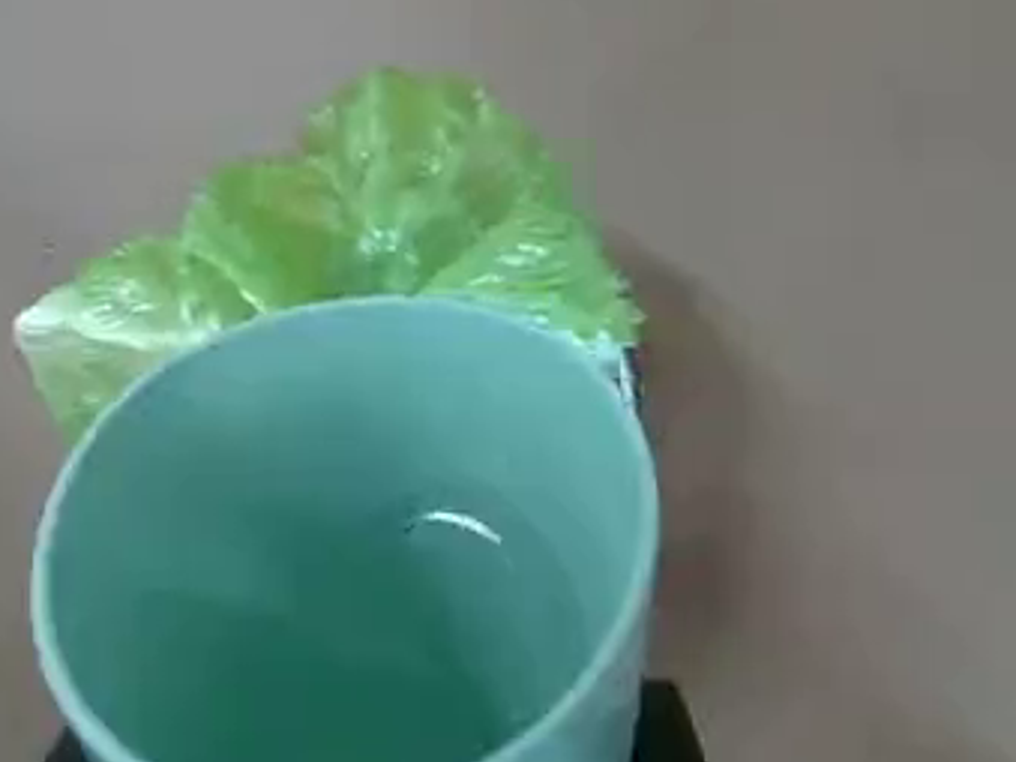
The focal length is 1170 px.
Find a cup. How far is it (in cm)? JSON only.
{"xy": [343, 559], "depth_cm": 16.9}
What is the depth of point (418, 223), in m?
0.29
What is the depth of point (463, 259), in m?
0.27
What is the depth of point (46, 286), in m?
0.40
